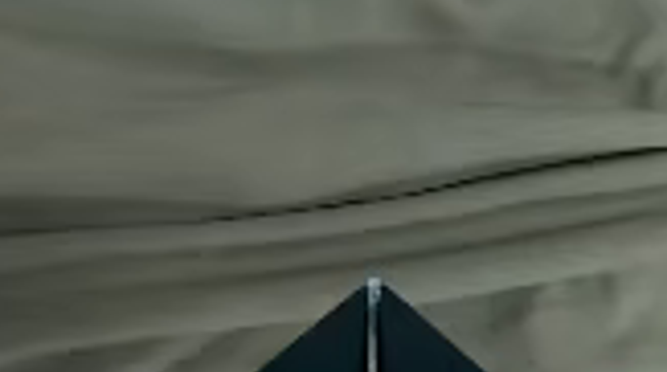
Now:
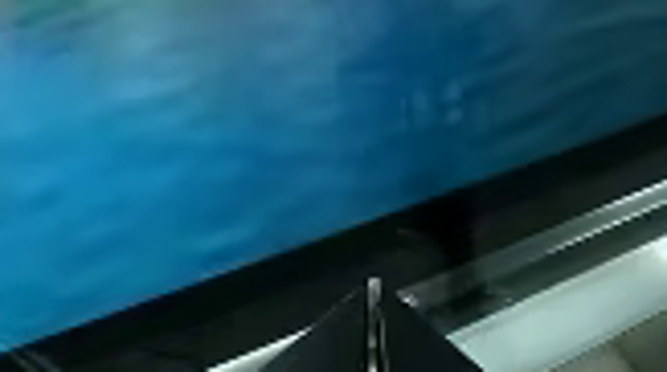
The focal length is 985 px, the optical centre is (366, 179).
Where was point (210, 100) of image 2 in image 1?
out of view
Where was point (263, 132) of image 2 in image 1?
out of view
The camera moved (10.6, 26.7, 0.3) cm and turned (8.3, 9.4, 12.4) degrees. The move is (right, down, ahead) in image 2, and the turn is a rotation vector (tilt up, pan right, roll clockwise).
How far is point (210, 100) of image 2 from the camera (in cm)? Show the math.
In image 1: out of view, so can't triangulate
Depth ≈ 37.7 cm
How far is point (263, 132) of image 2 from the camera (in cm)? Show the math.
In image 1: out of view, so can't triangulate
Depth ≈ 38.9 cm
